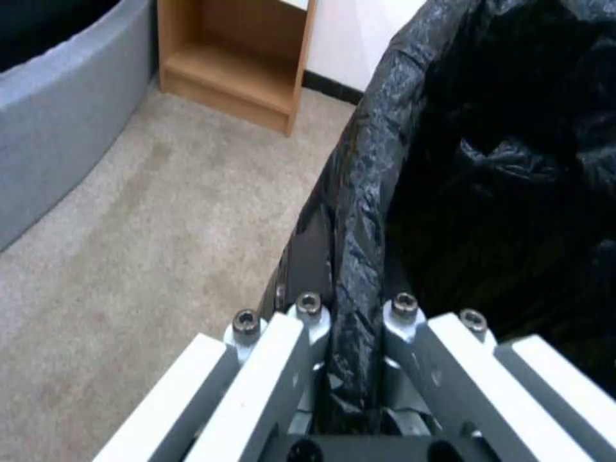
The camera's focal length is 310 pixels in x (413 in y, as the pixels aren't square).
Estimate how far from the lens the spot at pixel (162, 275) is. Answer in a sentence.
The depth is 0.567 meters.
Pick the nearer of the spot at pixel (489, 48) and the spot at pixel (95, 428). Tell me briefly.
Closer: the spot at pixel (489, 48)
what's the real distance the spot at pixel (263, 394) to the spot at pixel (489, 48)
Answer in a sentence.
The distance is about 0.151 meters.
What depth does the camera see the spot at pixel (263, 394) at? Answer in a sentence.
It's roughly 0.069 meters from the lens.
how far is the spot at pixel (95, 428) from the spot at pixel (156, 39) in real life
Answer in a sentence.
They're about 0.790 meters apart.
